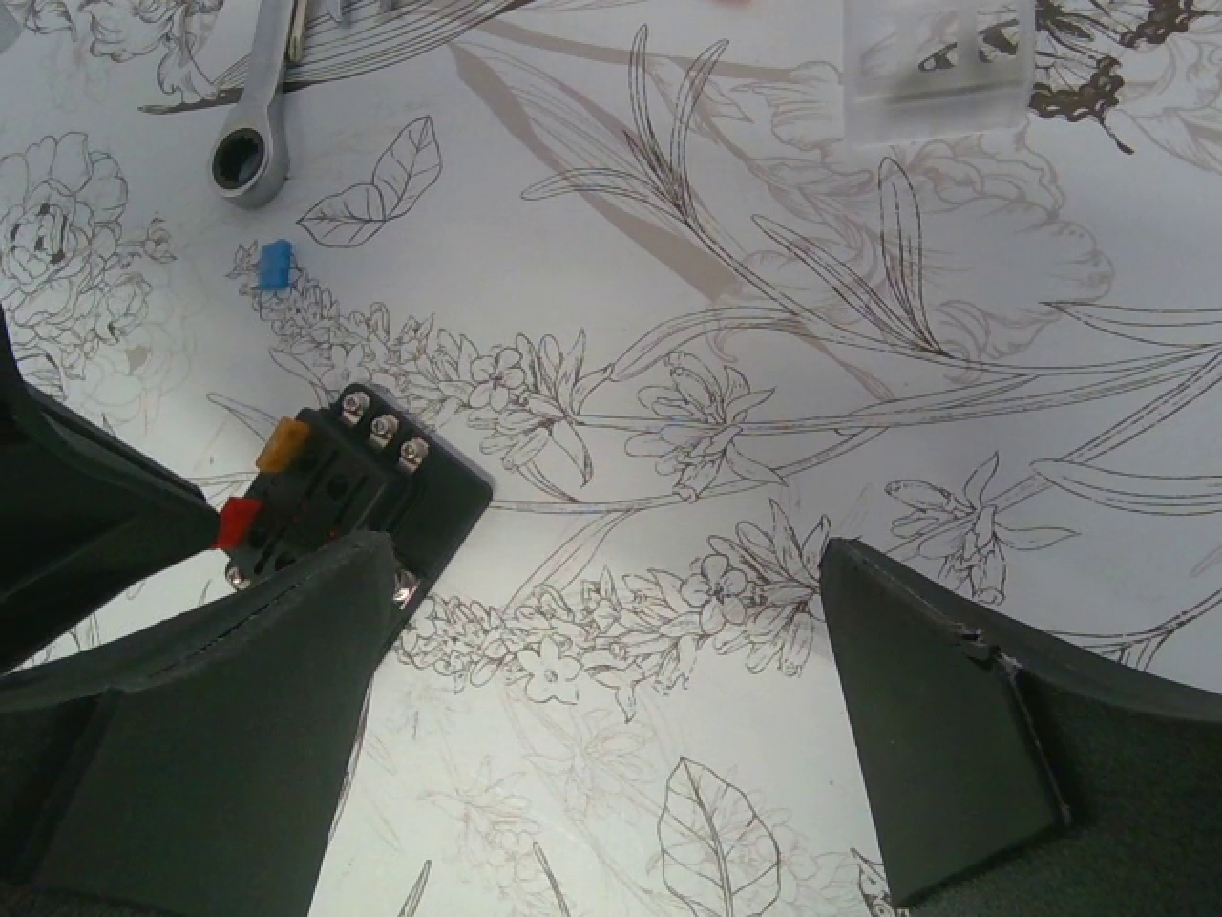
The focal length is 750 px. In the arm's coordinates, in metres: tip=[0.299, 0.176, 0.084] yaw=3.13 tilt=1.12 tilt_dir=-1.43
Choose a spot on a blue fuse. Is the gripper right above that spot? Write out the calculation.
Blue fuse: at (277, 253)
Where the gripper would land: (678, 579)
Offset right in the picture ≈ -0.154 m
Offset up in the picture ≈ 0.128 m
Picture right, in the arm's axes = (cos(yaw), sin(yaw)) = (cos(3.13), sin(3.13)) = (-1.000, 0.012)
Picture up, in the arm's axes = (-sin(yaw), cos(yaw)) = (-0.012, -1.000)
Move = offset right × picture right + offset up × picture up = -0.154 × (-1.000, 0.012) + 0.128 × (-0.012, -1.000) = (0.152, -0.130) m
New position = tip + move = (0.299, 0.176) + (0.152, -0.130) = (0.451, 0.046) m
Length of the move = √(0.152² + (-0.130)²) = 0.200 m
Lined up (within 0.02 m)? 0.200 ≥ 0.02, so no
